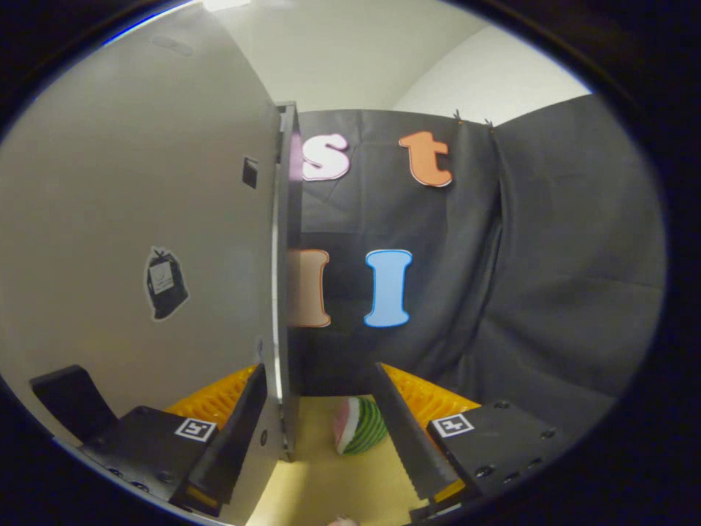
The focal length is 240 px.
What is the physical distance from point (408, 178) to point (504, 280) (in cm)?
51.4

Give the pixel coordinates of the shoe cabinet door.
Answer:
[142,219]

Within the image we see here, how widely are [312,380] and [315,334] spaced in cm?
22.7

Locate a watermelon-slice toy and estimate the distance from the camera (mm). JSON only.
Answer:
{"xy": [361, 426], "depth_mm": 486}

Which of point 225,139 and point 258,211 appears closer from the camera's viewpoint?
point 225,139

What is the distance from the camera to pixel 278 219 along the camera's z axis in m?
0.345

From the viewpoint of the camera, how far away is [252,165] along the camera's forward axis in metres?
0.268

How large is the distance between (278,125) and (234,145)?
165 mm

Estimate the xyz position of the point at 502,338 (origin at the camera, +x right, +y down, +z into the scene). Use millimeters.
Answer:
(527, 282, 657)

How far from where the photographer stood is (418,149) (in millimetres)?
748

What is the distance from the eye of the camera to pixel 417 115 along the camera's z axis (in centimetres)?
74.6

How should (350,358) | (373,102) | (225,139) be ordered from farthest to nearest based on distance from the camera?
(373,102) > (350,358) > (225,139)

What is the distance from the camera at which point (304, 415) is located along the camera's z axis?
25.10 inches

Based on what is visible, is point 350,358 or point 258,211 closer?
point 258,211

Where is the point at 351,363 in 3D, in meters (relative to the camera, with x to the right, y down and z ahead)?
(0.012, 0.420, 0.806)

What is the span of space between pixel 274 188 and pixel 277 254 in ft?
0.398

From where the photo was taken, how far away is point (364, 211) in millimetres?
771

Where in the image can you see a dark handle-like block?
[69,398]

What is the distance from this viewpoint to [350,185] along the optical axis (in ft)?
2.509

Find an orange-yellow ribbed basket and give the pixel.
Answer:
(427, 398)

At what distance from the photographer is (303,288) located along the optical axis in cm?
76.0
